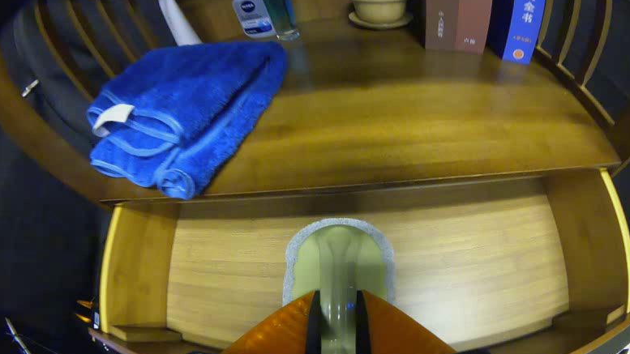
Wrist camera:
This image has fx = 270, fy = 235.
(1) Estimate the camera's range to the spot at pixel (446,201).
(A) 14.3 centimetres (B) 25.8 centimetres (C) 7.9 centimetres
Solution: B
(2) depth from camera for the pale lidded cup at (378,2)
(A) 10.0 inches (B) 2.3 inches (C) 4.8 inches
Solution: A
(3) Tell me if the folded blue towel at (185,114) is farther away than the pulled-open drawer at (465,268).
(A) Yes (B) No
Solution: B
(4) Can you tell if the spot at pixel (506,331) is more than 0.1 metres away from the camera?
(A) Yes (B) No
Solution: A
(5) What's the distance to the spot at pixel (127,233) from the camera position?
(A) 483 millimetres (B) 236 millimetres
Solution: B
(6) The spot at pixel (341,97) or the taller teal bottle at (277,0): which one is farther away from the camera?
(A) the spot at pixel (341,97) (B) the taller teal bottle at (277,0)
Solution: B
